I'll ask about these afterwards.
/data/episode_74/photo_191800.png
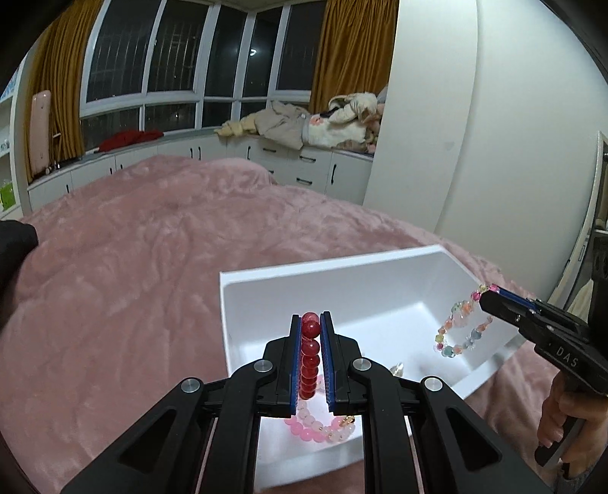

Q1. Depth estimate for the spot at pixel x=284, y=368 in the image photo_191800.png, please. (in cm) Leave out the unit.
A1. 8

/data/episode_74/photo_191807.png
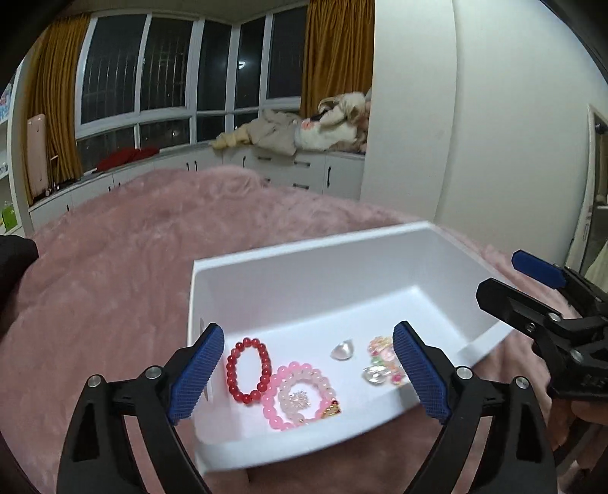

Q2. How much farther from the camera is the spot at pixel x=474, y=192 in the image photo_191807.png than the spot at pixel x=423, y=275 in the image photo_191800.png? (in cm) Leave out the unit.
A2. 56

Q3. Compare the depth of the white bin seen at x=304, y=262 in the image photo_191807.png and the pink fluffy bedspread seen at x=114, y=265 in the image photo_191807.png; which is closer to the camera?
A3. white bin

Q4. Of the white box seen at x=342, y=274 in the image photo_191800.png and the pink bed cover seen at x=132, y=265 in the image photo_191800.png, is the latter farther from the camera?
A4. yes

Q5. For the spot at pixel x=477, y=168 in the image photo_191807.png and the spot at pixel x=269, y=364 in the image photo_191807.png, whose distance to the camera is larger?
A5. spot at pixel x=477, y=168 in the image photo_191807.png

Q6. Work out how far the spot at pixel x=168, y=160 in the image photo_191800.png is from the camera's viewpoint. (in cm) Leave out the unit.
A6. 83

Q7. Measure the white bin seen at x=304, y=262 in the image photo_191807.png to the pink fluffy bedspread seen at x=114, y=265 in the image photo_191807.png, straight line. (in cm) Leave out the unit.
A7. 33

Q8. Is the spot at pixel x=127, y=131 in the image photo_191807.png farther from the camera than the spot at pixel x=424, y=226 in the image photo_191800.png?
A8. yes

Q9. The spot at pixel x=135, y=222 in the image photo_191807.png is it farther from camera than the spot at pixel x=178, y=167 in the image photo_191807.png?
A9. no

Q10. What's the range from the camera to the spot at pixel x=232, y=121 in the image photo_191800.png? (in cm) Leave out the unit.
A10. 173

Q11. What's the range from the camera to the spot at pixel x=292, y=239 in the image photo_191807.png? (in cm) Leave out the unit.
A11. 42

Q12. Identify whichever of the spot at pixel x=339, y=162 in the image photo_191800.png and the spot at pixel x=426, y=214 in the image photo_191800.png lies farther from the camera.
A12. spot at pixel x=339, y=162 in the image photo_191800.png

